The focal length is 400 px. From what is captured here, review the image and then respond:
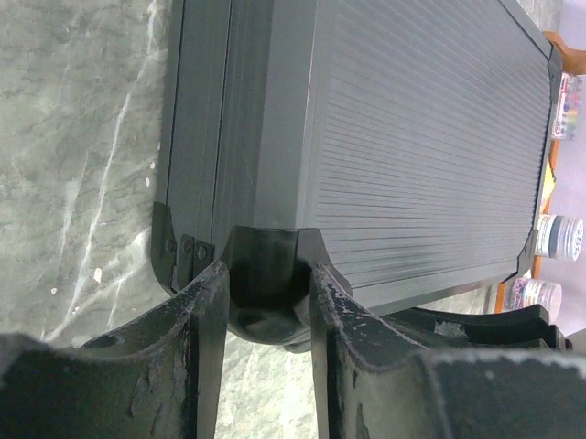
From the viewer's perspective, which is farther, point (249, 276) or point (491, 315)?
point (491, 315)

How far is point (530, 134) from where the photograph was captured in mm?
314

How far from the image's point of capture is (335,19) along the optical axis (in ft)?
0.466

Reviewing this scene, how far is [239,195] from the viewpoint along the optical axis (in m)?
0.143

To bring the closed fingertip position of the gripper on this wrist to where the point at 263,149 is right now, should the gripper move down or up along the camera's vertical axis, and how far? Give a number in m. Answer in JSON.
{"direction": "up", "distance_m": 0.043}

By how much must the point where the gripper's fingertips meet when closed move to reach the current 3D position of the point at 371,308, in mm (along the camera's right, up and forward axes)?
(45, -23, 36)

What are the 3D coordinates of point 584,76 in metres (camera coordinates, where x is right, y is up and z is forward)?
(0.489, 0.240, 0.664)

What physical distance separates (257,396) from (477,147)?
0.728 feet

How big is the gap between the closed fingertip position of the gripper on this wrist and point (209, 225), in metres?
0.030

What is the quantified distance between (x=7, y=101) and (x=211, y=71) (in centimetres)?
8.4

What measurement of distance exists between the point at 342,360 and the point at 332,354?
0.051 ft

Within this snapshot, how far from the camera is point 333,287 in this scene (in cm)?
11.3

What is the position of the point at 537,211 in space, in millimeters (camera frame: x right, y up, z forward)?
(221, 7, 358)

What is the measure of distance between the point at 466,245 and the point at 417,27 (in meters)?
0.139

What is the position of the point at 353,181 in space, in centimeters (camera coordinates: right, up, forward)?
(2.5, 1.5, 16.2)

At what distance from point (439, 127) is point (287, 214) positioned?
0.112 metres

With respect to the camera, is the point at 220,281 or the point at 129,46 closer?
the point at 220,281

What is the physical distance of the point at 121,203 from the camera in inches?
7.64

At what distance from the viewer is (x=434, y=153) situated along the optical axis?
0.675ft

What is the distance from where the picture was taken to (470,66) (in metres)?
0.220

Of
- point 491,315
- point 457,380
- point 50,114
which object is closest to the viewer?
point 457,380

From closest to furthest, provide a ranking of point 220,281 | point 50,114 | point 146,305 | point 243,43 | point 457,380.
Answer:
point 457,380 → point 220,281 → point 243,43 → point 50,114 → point 146,305

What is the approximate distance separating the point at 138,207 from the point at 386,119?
128 mm

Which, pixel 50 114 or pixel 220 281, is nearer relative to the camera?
pixel 220 281

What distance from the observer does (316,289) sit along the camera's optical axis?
0.119 metres

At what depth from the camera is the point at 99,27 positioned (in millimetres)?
176

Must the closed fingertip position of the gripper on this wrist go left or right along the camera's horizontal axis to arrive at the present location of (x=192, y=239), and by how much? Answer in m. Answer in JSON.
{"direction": "left", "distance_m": 0.033}
